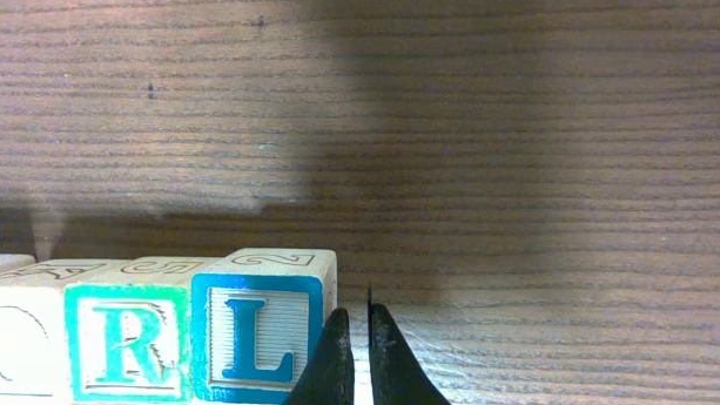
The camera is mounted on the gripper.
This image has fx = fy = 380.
[request] Depth reading at the surface at [433, 223]? Report lengths in mm. A rough figure will do.
[reply] Roughly 111 millimetres.
[request] the surface at [25, 349] or the surface at [268, 40] nearer to camera
[reply] Pretty sure it's the surface at [25, 349].
[request] I'd like the distance from the camera to the surface at [24, 191]. Report lengths in mm. A rough figure will do.
[reply] Approximately 114 millimetres.
[request] Depth estimate for the surface at [350, 316], please. Report lengths in mm. A rough figure will do.
[reply] Estimated at 114 millimetres.
[request] Depth difference? the surface at [8, 217] vs. the surface at [180, 372]. Report lengths in mm. A rough figure will do.
[reply] Approximately 32 millimetres.
[request] How much distance lies between the surface at [268, 40] and the surface at [25, 349], point to point? Report lengths in mm. A rough figure will do.
[reply] roughly 97 millimetres
